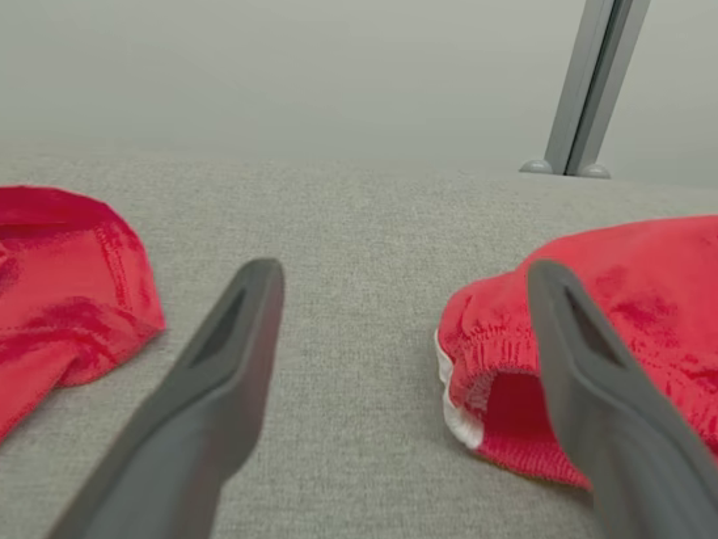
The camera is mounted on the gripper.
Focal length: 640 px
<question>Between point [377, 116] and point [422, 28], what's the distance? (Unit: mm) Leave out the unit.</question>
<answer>105</answer>
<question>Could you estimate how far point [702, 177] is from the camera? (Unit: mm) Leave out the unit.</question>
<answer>736</answer>
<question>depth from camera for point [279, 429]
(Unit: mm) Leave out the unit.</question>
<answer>225</answer>
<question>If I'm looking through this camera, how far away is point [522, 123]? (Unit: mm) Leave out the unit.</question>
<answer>698</answer>
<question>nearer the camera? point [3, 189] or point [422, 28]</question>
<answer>point [3, 189]</answer>
